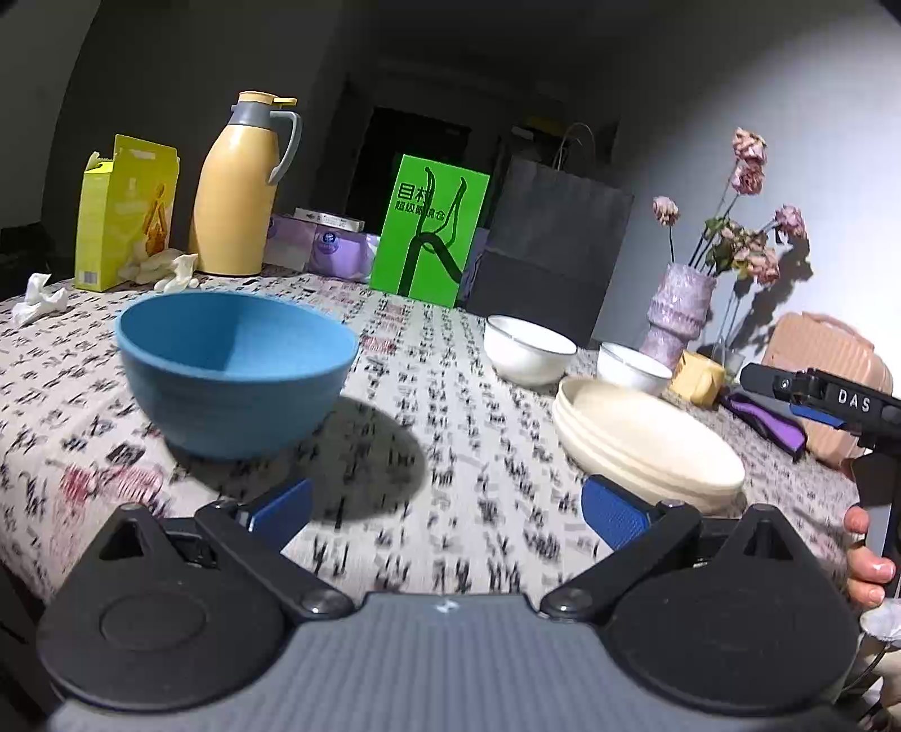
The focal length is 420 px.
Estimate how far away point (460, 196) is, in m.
0.75
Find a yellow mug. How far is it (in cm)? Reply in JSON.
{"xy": [699, 377], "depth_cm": 65.4}
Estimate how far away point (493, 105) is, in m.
4.01
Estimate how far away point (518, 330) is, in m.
0.55
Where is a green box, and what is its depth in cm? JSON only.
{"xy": [436, 199], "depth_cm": 75.5}
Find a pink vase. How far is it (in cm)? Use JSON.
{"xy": [677, 313], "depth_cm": 81.7}
